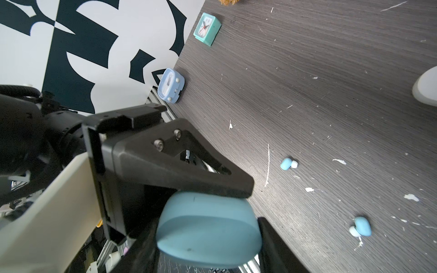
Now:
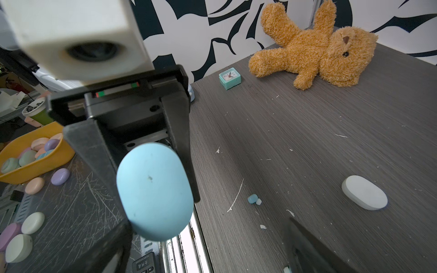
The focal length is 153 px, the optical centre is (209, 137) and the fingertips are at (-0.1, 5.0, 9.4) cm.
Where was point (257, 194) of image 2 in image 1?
[289, 156]
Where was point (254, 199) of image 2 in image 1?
[288, 164]
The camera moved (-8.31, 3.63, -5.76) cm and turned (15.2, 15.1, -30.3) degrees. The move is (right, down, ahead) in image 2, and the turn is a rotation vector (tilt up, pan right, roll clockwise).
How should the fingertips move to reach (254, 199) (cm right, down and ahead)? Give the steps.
Same point in image 1: (288, 164)
Lens distortion: small
Corrected for the turn = (288, 164) rotated by (-15.2, -15.1, 30.3) degrees = (215, 231)
Disparity in x = 215 - 254 = -39 px
Pixels from centre = 215 - 209 = 6 px
Depth = (focal length * move right - pixels from centre * move ahead) / disparity = (153 * (-8.31) - 6 * (-5.76)) / (-39) = (-1271.43 - (-34.56)) / (-39) = -1236.87 / (-39) = 31.7 cm
Right of the camera ~ 9.4 cm
Down from the camera ~ 12.1 cm
Offset = (right, down, depth) - fingertips = (9.4, 12.1, 31.7) - (-0.1, 5.0, 9.4) = (9.5, 7.1, 22.3) cm
Between the fingers? no
